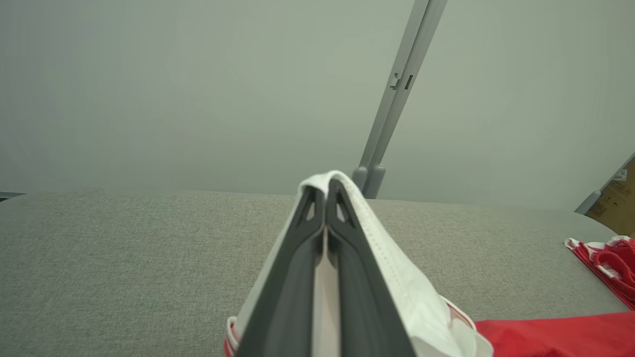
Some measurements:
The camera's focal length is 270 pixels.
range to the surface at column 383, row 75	482 mm.
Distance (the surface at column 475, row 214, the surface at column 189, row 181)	529 mm.
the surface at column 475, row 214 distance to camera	408 mm.
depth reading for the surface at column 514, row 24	460 mm.
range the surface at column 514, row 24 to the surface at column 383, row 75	248 mm.
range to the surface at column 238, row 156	536 mm.
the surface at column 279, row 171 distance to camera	573 mm.
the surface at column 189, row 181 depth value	552 mm.
